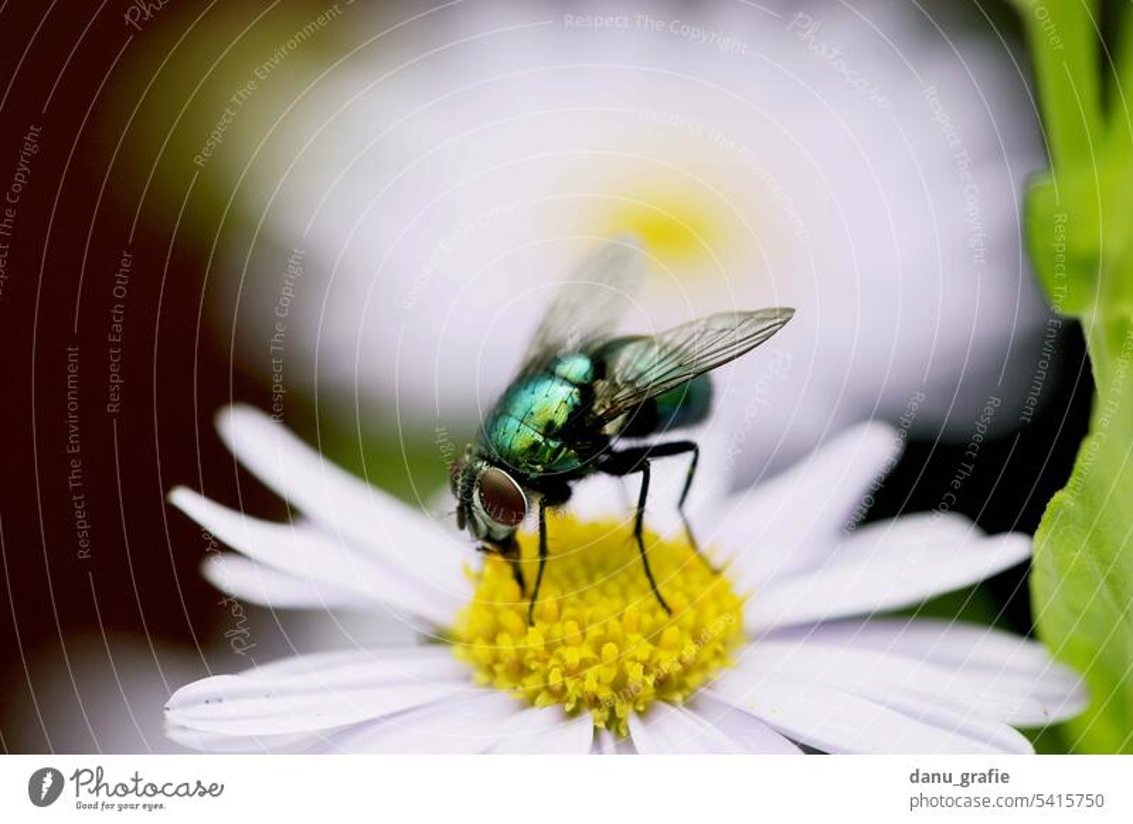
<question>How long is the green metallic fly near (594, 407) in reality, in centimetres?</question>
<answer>1.0</answer>
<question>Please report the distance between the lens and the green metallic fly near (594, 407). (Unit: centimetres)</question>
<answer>4.9</answer>
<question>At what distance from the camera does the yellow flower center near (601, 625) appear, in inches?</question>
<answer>1.9</answer>
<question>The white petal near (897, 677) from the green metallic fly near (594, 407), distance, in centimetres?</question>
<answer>1.1</answer>
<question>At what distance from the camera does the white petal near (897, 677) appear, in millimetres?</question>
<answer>49</answer>
